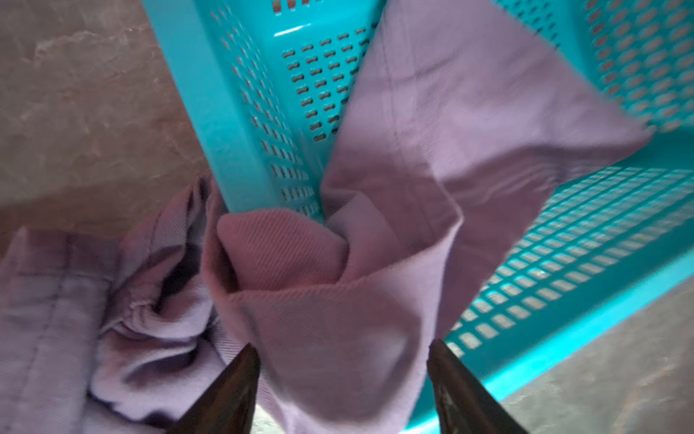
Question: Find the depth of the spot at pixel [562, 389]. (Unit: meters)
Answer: about 0.247 meters

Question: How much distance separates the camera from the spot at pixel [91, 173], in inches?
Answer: about 6.6 inches

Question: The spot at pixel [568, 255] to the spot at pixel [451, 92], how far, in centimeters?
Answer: about 13.3 centimeters

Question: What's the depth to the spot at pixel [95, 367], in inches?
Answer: about 4.7 inches

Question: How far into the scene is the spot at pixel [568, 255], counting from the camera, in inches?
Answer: about 6.2 inches

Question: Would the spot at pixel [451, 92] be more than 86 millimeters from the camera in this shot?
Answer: yes

